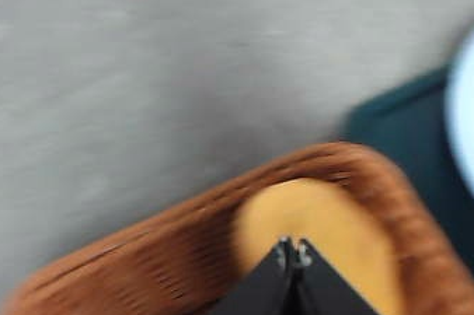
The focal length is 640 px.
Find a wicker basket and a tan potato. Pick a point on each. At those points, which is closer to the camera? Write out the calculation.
Wicker basket: at (157, 272), depth ≈ 31.8 cm
Tan potato: at (313, 209), depth ≈ 28.4 cm
Depths: 28.4 < 31.8
Closer to the camera: tan potato
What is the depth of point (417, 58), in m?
0.410
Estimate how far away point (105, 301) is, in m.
0.316
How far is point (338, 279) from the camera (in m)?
0.110
